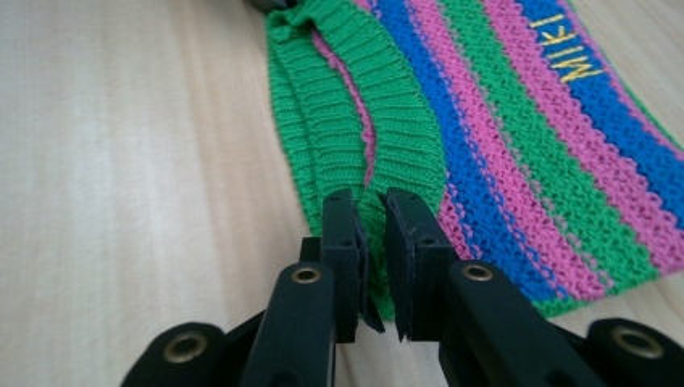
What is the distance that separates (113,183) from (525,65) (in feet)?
0.520

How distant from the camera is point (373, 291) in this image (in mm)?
95

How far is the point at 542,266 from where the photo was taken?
0.098 meters

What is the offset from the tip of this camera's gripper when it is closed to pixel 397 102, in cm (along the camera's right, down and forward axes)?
(1.0, -4.0, 0.7)

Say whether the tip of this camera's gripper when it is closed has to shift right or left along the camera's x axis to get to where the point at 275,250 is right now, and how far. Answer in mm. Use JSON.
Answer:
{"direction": "left", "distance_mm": 29}

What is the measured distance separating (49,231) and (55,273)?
1.4 cm

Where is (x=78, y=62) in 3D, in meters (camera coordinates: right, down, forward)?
(-0.099, -0.050, 0.131)

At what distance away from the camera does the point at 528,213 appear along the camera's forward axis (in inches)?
4.08

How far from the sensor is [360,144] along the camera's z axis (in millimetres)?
111

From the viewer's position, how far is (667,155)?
0.371ft

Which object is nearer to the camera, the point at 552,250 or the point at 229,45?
the point at 552,250

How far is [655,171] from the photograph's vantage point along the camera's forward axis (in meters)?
0.110

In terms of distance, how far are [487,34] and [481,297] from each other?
0.422 feet

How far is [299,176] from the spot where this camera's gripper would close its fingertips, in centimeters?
2.6

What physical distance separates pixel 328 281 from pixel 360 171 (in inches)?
1.87

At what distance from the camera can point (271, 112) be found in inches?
4.87

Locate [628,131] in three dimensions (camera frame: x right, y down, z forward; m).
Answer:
(0.099, -0.022, 0.120)

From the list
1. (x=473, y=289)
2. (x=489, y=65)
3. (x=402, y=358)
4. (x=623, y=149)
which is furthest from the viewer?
(x=489, y=65)

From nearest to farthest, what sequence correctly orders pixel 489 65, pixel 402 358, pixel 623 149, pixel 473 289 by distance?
pixel 473 289
pixel 402 358
pixel 623 149
pixel 489 65

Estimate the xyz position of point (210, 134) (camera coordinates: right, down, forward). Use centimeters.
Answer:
(-4.7, -2.2, 12.7)

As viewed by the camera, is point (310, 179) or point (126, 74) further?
point (126, 74)

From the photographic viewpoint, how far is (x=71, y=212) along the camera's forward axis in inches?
4.30

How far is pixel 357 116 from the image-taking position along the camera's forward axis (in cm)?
11.8

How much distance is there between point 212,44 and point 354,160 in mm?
85

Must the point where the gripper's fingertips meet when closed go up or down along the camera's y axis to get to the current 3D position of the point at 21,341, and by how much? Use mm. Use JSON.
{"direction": "down", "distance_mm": 32}

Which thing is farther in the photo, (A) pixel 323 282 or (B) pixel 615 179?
(B) pixel 615 179

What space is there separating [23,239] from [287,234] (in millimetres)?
80
